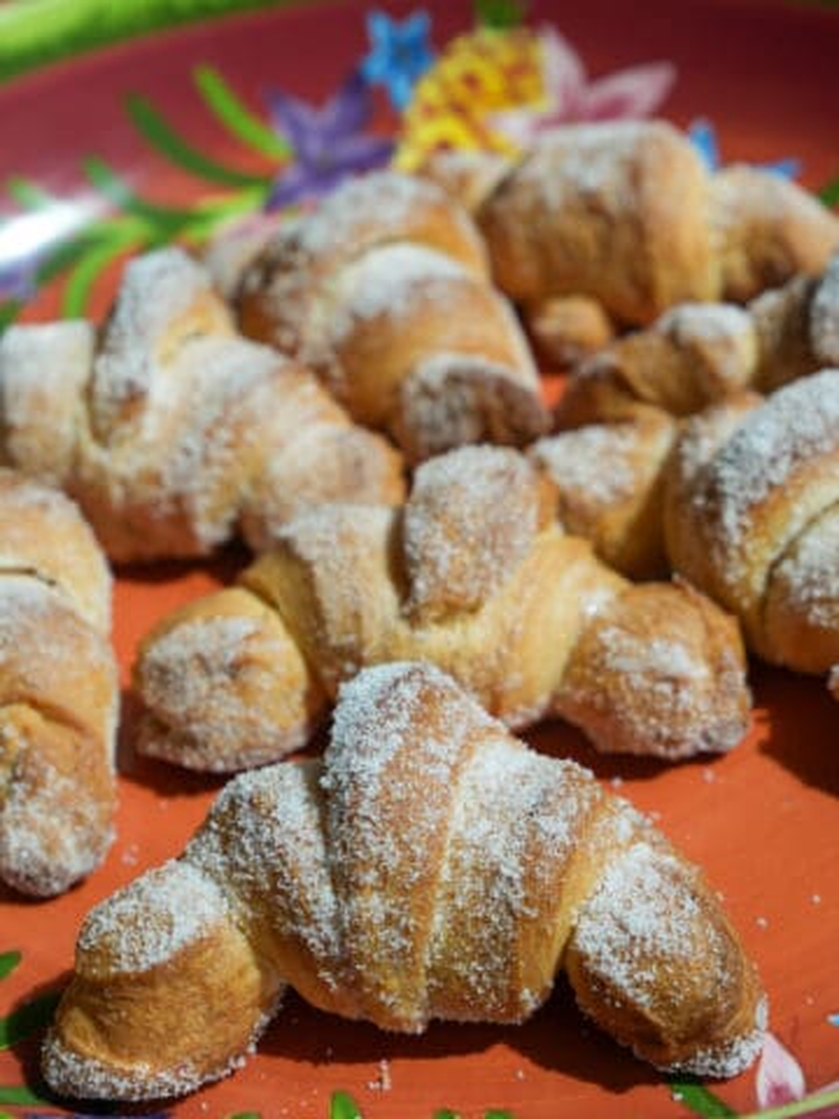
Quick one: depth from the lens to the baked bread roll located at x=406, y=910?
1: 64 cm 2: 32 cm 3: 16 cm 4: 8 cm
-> 2
